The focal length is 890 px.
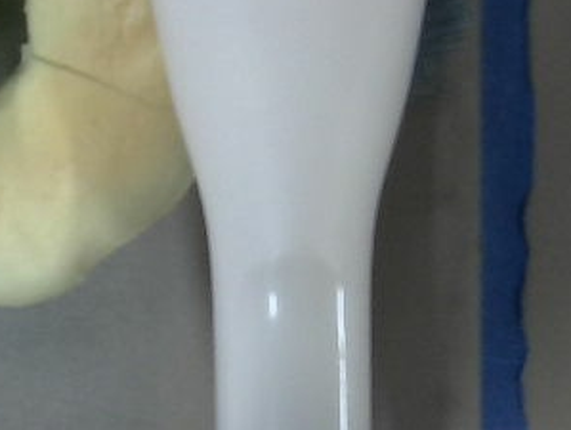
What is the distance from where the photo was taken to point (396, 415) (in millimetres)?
183

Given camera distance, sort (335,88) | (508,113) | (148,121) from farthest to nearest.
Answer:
(508,113) → (148,121) → (335,88)

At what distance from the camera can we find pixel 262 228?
0.123 meters

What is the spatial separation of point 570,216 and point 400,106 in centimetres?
6.2

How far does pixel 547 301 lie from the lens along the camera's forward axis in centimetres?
17.9

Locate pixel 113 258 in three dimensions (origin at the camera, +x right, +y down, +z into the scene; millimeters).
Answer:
(-34, 9, 173)

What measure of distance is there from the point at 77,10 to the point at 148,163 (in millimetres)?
26

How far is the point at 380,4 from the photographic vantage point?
0.121 m

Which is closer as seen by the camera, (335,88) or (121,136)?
(335,88)

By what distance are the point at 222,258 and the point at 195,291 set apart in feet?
0.162

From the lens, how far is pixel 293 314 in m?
0.123

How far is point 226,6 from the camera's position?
119 mm

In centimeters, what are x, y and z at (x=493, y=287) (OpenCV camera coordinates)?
(4.1, 1.4, 17.8)

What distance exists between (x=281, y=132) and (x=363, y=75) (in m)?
0.013

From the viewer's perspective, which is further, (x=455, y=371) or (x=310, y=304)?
(x=455, y=371)

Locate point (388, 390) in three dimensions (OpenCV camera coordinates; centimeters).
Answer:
(2.1, 3.6, 18.1)

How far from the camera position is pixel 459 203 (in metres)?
0.173

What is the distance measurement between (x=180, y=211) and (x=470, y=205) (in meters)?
0.056

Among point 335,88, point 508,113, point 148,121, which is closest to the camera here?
point 335,88

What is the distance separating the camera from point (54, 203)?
0.467 ft

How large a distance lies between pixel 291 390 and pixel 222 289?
0.058ft

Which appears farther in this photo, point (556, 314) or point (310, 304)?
point (556, 314)

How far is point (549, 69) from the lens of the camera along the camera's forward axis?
169 mm
